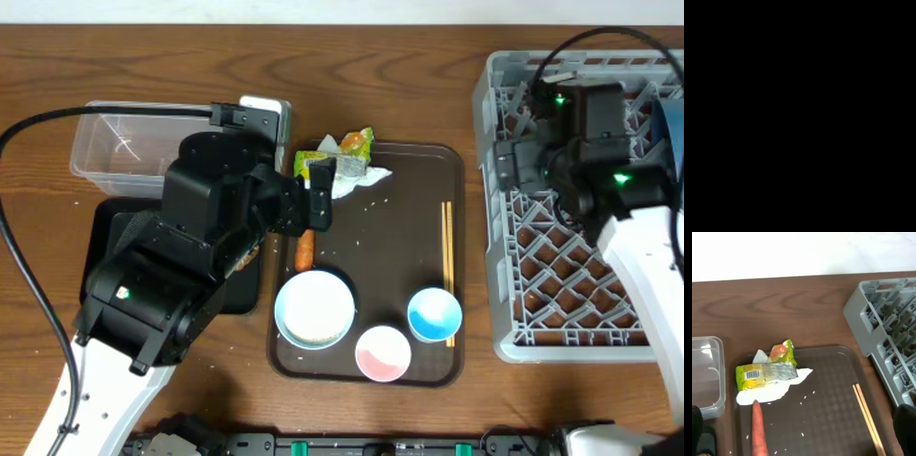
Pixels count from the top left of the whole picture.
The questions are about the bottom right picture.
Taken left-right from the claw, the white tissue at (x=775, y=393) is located 4.7 cm to the left.
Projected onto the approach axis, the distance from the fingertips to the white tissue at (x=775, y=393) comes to 25.7 cm.
